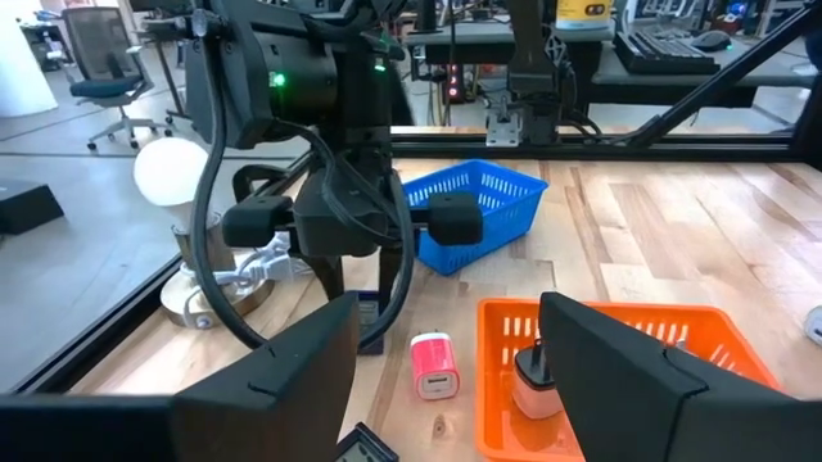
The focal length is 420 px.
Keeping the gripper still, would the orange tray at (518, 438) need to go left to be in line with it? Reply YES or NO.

YES

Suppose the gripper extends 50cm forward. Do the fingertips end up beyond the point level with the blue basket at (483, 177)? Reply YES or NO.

YES

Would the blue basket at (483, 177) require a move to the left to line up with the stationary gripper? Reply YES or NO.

YES

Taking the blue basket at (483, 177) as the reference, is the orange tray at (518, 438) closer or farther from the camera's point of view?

Closer

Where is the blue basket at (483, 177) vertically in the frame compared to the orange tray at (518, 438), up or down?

Up

